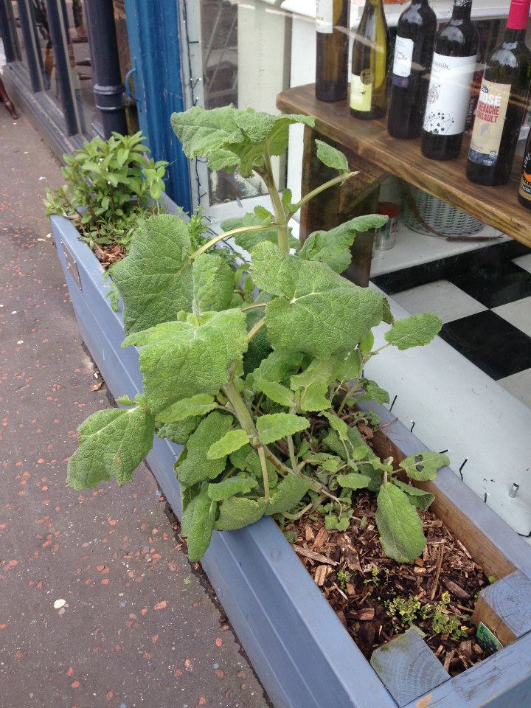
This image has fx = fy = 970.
Between the small green shrub and the green plant stem seen at [276, 200], the one that comes first in depth is the green plant stem.
From where the picture was taken, the large sage leaf seen at [312, 304] is about 1.48 metres away.
Seen from the camera, point [434, 108] lies at a depth of 1.78 metres.
